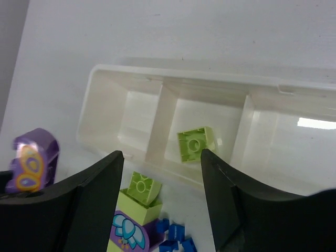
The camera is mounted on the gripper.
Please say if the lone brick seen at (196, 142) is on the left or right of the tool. right
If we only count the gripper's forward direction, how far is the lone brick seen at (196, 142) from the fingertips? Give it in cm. 4.0
